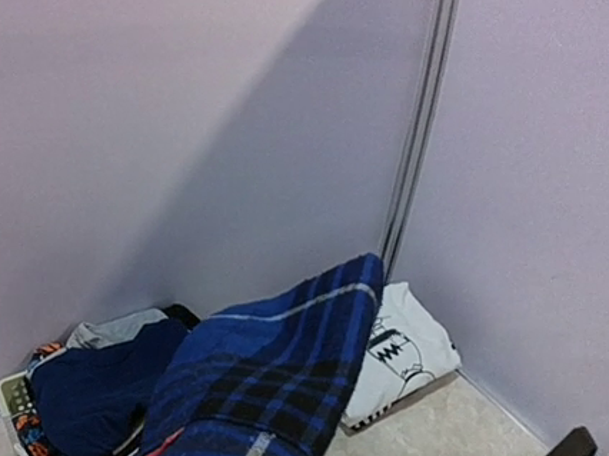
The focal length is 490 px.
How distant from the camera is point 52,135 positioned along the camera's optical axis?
0.489 meters

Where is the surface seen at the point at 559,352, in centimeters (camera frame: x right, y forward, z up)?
(43.4, 72.8, -19.9)

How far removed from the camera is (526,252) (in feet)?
2.488

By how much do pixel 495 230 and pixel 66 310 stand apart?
696mm

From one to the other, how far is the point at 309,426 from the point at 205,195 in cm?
59.2

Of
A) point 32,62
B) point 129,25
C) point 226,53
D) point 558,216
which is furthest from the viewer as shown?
point 558,216

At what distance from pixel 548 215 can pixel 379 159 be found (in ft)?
1.020

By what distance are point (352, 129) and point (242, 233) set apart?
0.247m

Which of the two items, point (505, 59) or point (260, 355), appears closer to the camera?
point (260, 355)

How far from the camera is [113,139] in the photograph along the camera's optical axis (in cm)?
54.1

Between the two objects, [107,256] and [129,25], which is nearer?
[129,25]

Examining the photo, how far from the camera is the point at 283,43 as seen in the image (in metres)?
0.625

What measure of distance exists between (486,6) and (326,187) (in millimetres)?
415

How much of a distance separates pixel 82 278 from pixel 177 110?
255 millimetres

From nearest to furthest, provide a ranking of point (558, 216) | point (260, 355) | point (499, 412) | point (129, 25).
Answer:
point (260, 355), point (129, 25), point (558, 216), point (499, 412)

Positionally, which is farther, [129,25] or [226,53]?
[226,53]

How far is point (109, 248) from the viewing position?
60.6cm

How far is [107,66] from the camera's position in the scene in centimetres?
49.4

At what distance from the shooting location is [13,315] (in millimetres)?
551

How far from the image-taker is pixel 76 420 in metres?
0.450

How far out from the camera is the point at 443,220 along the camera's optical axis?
0.894m

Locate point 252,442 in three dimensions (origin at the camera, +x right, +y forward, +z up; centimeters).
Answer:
(-0.9, 8.6, -4.1)

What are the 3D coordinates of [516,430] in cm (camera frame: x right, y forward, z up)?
(36.7, 72.2, -33.2)
